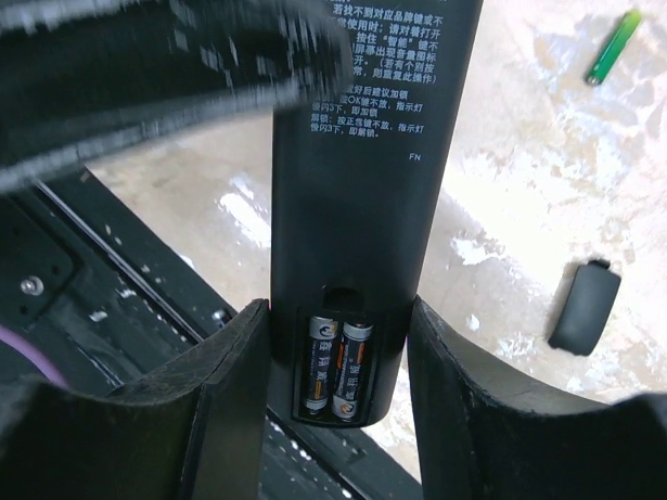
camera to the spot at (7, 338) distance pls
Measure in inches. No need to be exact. Approximately 13 inches.
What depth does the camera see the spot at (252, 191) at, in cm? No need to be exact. 30 centimeters.
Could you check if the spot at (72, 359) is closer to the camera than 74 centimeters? yes
